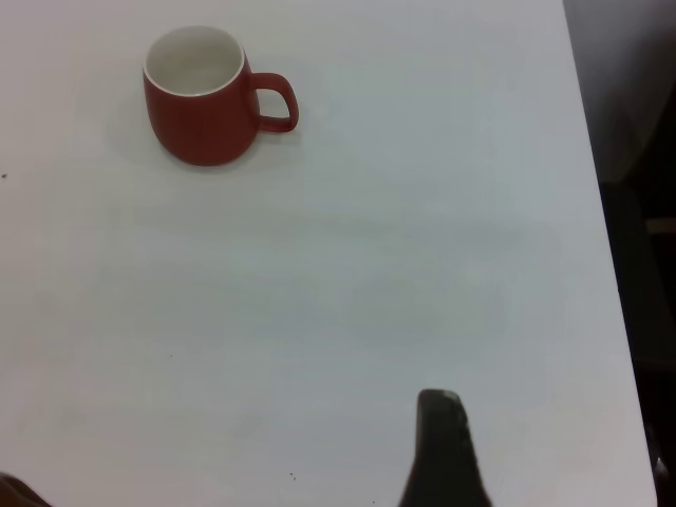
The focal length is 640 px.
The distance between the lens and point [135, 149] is 57.2 cm.
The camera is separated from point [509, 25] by 66.7 cm.
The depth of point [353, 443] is 45.4 cm.
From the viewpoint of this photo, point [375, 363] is 48.3 cm away.
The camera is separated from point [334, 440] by 45.5 cm.
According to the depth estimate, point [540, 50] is 65.1 cm from the camera.
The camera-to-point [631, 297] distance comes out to 73.6 cm.
